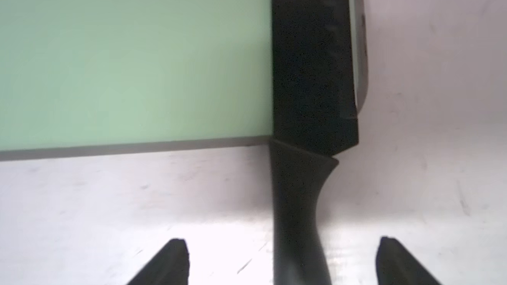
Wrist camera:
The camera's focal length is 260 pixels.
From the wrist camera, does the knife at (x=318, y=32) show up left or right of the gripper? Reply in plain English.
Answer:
With respect to the fingers, the knife at (x=318, y=32) is located on the right.
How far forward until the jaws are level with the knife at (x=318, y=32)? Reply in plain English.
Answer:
Moving straight along its axis, the tool tip reaches the level of the knife at (x=318, y=32) after 0.078 m.
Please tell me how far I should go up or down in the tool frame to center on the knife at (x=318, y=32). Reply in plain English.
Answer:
The gripper's vertical error to the knife at (x=318, y=32), expressed in its own frame, is 0.060 m up.
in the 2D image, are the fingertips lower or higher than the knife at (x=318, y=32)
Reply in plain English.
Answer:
The fingertips are lower in the 2D image.
